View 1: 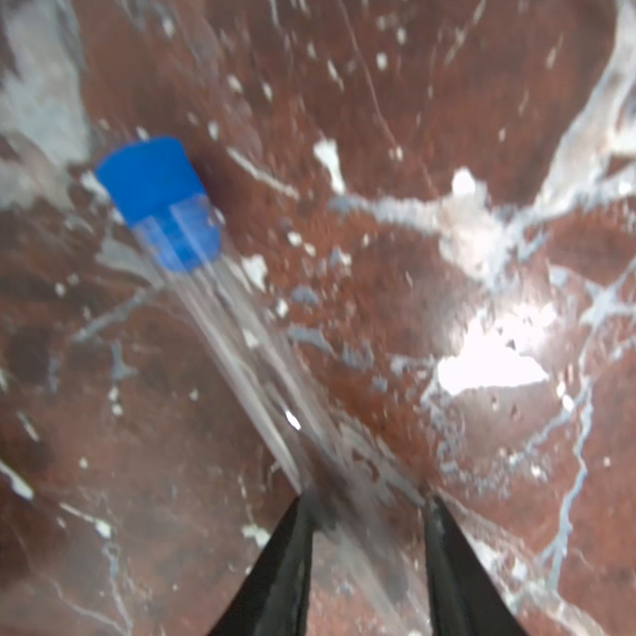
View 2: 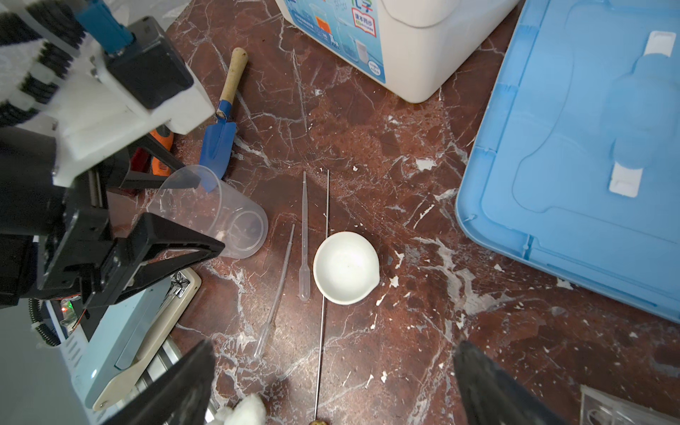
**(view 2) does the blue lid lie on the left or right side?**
right

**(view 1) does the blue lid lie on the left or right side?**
left

